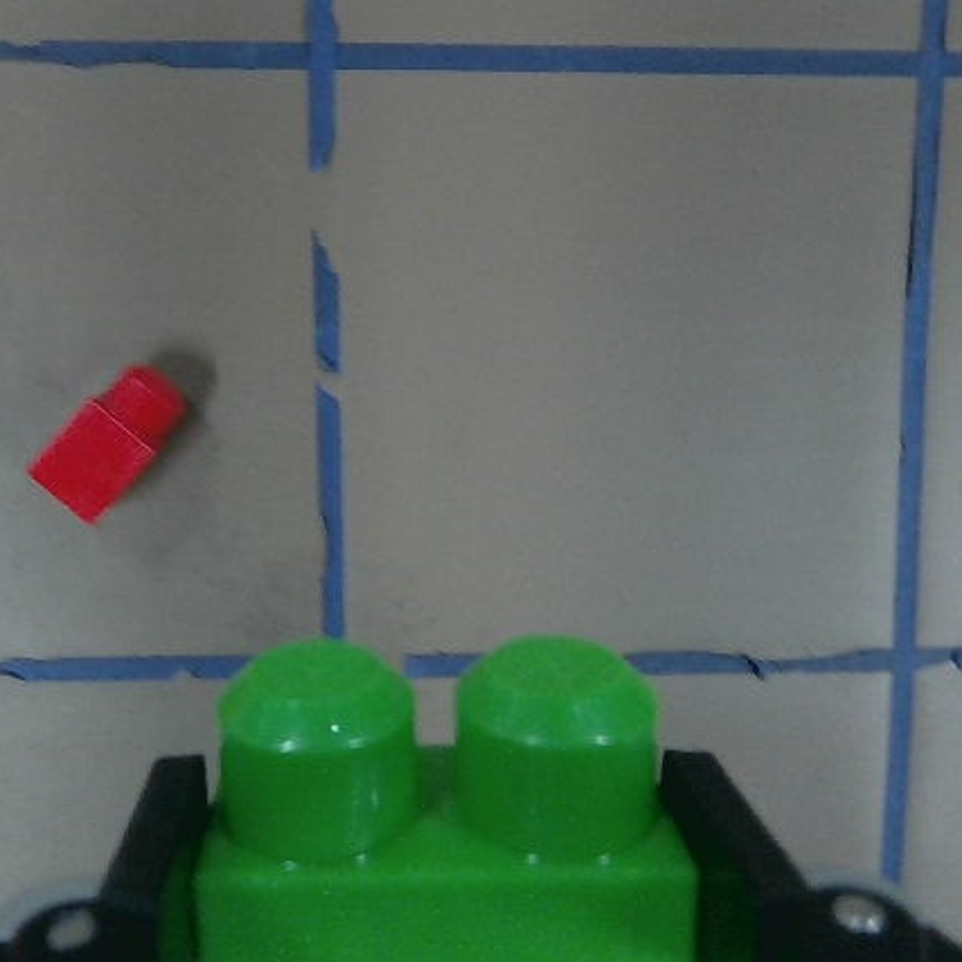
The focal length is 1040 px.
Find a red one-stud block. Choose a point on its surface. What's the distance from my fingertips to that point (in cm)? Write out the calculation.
Where the fingertips would meet: at (433, 810), depth ~ 16.0 cm
Red one-stud block: at (107, 447), depth ~ 38.2 cm
Ahead = object depth - fingertip depth = 38.2 - 16.0 = 22.2 cm
Right of the fingertips ~ -10.5 cm
Down from the fingertips ~ -5.0 cm
Total distance = sqrt(ahead**2 + right**2 + down**2) = sqrt(22.2**2 + (-10.5)**2 + (-5.0)**2) = 25.1 cm
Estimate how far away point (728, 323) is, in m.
0.416
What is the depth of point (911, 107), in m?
0.408
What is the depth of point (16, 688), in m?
0.422
